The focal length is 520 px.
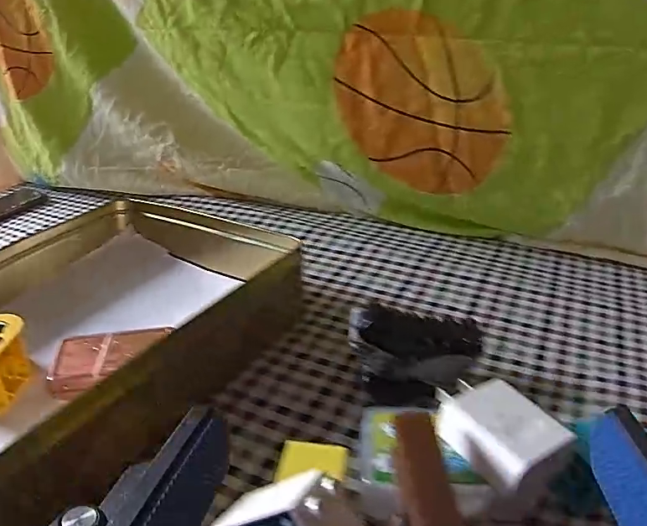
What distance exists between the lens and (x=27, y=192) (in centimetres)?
59.3

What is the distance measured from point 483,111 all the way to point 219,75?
0.828 feet

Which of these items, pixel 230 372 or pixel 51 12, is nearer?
pixel 230 372

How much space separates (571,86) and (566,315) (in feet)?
0.602

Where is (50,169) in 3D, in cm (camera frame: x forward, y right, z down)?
(58.3, -35.1, -11.6)

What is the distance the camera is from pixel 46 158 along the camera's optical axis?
577 mm

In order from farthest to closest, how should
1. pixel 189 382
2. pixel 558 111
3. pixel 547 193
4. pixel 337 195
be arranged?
pixel 337 195, pixel 547 193, pixel 558 111, pixel 189 382

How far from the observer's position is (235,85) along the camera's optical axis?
47.1cm

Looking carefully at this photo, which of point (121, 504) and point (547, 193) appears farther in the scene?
point (547, 193)

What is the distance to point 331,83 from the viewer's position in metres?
0.430

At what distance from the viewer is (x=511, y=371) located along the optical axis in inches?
11.54

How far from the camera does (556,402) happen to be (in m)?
0.263

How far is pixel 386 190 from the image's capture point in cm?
46.5

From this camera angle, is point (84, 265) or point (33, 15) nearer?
point (84, 265)

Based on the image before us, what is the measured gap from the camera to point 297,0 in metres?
0.409

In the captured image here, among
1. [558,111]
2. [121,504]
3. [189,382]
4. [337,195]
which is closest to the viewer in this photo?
[121,504]

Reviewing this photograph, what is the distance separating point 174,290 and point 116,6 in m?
0.346

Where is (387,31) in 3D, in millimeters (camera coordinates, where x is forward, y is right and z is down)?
(396, 48, -192)

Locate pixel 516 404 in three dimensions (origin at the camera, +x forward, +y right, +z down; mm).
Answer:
(198, 79, 59)

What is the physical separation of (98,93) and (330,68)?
0.292 meters

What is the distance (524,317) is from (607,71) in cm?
21.0

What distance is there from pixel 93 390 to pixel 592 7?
16.51 inches

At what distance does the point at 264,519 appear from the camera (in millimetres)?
151
